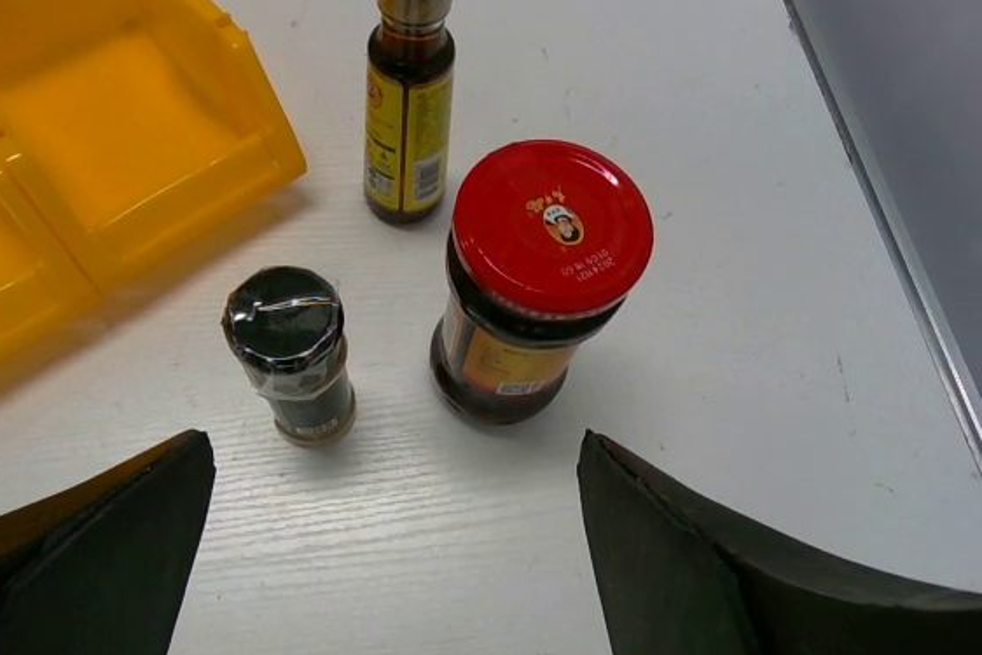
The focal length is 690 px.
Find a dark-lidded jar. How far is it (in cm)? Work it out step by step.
Pixel: (285, 318)
Endpoints: (252, 382), (343, 329)
Apparent size = √((343 - 252)² + (382 - 329)²) = 105 px
Actual size ≈ 3.8 cm
Depth = focal length · actual size / apparent size = 690 · 3.8 / 105 = 25.0 cm
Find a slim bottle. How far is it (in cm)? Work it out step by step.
Pixel: (409, 44)
Endpoints: (367, 81), (451, 85)
Apparent size = √((451 - 367)² + (85 - 81)²) = 84 px
Actual size ≈ 3.6 cm
Depth = focal length · actual size / apparent size = 690 · 3.6 / 84 = 29.6 cm
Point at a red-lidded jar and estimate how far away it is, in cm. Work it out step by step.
Pixel: (553, 233)
Endpoints: (452, 229), (599, 329)
Apparent size = √((599 - 452)² + (329 - 229)²) = 178 px
Actual size ≈ 6.0 cm
Depth = focal length · actual size / apparent size = 690 · 6.0 / 178 = 23.3 cm
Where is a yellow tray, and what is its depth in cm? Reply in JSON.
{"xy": [70, 114], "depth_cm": 38.4}
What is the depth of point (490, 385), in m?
0.288
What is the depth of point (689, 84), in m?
0.422
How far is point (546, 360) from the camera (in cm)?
25.7
